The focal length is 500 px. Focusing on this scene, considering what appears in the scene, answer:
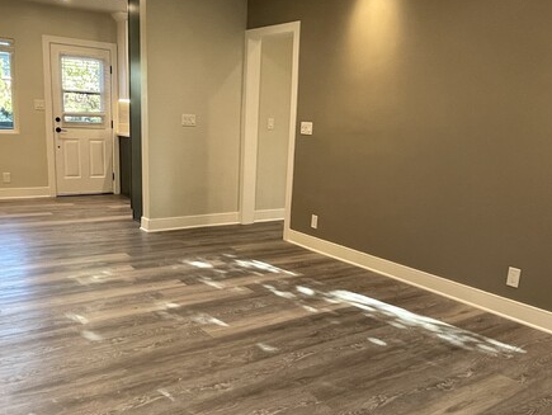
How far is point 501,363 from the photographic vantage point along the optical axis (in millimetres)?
2800

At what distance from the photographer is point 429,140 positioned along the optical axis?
3.99 m

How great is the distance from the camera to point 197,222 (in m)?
5.98

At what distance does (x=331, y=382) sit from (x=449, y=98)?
2.38 metres

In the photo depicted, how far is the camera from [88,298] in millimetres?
3511

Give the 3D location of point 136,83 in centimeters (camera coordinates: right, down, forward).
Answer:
(-153, -136, 562)

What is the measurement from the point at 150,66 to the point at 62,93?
2.77 metres

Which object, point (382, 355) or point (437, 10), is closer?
point (382, 355)

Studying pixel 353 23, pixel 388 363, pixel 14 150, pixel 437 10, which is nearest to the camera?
pixel 388 363

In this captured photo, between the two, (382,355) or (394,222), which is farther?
(394,222)

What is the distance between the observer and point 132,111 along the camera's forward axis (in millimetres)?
5787

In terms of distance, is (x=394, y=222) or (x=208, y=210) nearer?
(x=394, y=222)

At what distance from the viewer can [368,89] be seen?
14.7 ft

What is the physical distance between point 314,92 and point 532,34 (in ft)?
7.11

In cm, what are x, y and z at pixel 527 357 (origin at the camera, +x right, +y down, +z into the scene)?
(147, 88, 289)

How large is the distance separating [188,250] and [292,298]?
1.57 meters

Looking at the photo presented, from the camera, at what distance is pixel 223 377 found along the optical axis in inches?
99.8

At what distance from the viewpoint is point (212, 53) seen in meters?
5.77

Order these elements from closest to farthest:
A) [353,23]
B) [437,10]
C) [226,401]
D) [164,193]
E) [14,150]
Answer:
[226,401]
[437,10]
[353,23]
[164,193]
[14,150]

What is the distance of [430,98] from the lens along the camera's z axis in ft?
13.0

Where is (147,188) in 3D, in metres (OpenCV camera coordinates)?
(-1.42, -0.21, 5.59)

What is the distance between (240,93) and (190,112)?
0.69 metres

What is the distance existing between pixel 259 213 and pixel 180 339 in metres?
3.63
